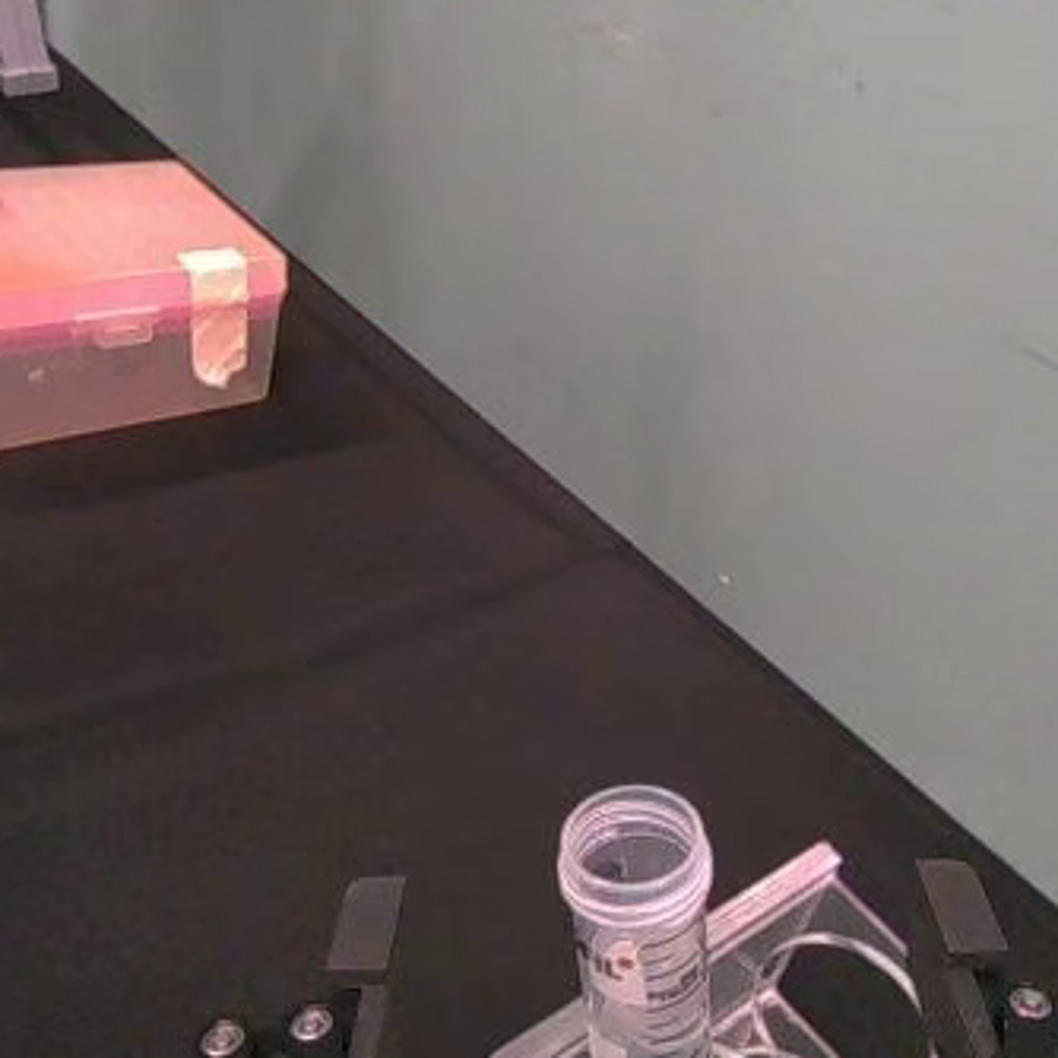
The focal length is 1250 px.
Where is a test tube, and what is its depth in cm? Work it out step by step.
Pixel: (635, 850)
Edge pixels: (582, 976), (705, 974)
Apparent span = √((705 − 582)² + (976 − 974)²) = 123 px
Physical span ≈ 1.5 cm
Distance = focal length × physical span / apparent span = 1250 × 1.5 / 123 = 15.2 cm
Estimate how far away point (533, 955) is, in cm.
27.5
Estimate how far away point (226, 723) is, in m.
0.311
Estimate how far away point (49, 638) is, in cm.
32.1
